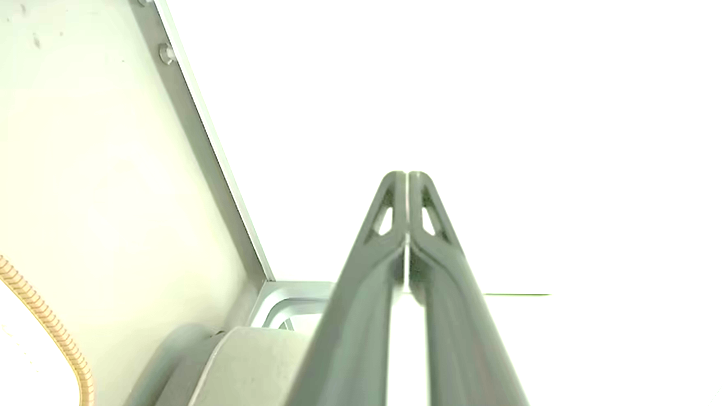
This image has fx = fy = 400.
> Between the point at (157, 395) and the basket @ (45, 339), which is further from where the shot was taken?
the point at (157, 395)
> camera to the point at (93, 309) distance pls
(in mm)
609 mm
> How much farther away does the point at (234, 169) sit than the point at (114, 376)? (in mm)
144 mm
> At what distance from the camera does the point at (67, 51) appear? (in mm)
545 mm
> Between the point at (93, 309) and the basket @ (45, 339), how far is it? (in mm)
226 mm
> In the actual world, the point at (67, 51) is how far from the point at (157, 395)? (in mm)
573 mm
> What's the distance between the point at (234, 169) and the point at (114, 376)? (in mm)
381 mm
